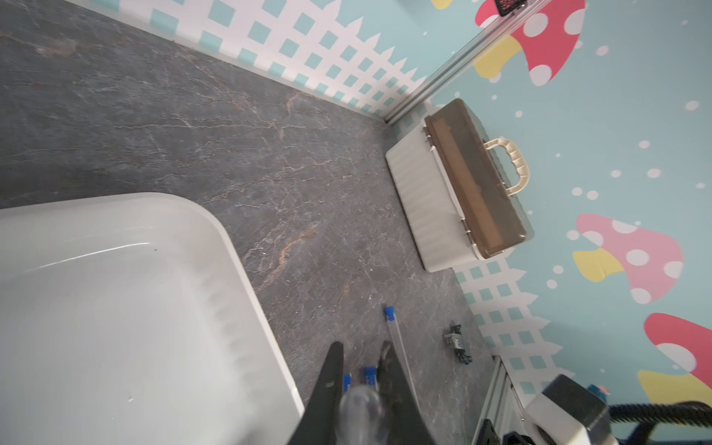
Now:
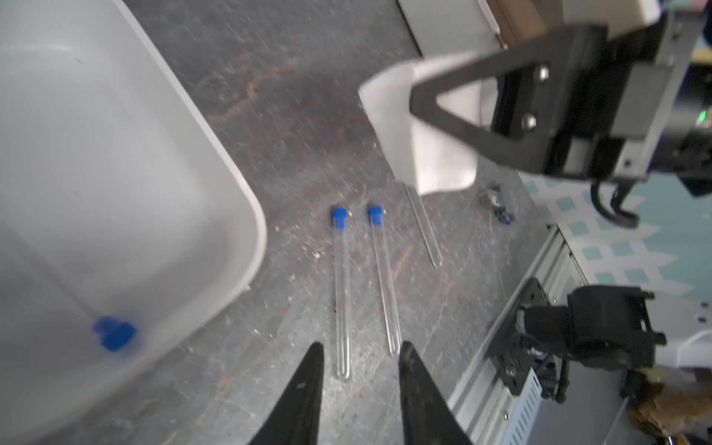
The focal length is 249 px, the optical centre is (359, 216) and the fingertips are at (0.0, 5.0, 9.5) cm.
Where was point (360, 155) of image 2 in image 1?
[359, 310]
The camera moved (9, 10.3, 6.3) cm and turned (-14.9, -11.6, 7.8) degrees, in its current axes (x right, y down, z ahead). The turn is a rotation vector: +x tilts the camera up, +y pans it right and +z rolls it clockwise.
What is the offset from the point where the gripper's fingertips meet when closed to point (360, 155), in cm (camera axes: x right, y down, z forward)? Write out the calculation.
Same point in image 1: (359, 310)
Lens distortion: small, but non-square pixels can throw off triangulation
Estimated depth ≈ 33.3 cm
Right of the camera ≈ 0.2 cm
Down from the camera ≈ -7.7 cm
From the fingertips = (right, down, depth) - fingertips = (0.2, -7.7, 33.3) - (0.0, 5.0, 9.5) = (0.2, -12.7, 23.8) cm
If I closed now, would that point be between the fingertips? no
